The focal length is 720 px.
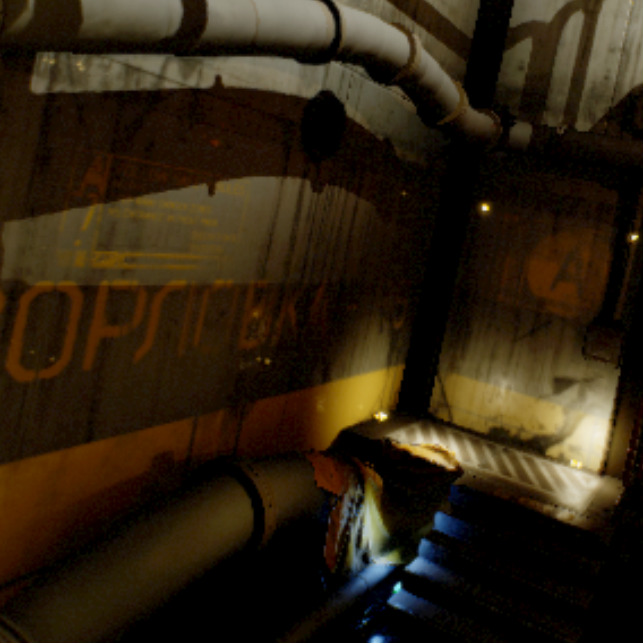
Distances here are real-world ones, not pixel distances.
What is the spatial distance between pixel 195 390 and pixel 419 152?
5.10 m

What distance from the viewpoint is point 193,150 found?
6.81 m

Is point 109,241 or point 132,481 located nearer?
point 109,241

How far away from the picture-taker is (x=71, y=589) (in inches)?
223

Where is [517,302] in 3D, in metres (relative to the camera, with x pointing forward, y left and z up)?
(11.30, -3.15, 0.32)

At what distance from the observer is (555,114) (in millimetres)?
10761

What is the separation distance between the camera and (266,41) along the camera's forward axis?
540cm

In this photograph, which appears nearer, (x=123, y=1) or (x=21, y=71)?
(x=123, y=1)

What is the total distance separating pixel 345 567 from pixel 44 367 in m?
4.42

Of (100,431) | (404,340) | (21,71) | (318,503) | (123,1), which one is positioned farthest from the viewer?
(404,340)

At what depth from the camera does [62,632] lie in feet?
17.9

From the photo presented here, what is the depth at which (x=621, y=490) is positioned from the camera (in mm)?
10143

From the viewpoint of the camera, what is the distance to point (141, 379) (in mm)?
7122

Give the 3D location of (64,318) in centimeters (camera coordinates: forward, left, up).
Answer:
(620, 200, 7)

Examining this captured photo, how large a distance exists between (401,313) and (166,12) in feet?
24.9

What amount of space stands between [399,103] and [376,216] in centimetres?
161

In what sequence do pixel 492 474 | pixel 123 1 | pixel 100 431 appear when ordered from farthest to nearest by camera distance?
1. pixel 492 474
2. pixel 100 431
3. pixel 123 1

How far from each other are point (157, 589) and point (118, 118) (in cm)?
369

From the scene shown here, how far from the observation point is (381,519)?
9388 mm

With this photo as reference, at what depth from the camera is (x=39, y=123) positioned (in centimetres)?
548

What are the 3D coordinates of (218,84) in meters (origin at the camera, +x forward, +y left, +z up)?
(6.82, 0.95, 2.25)

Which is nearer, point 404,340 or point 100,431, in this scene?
point 100,431

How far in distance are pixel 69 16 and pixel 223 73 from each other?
2919 mm
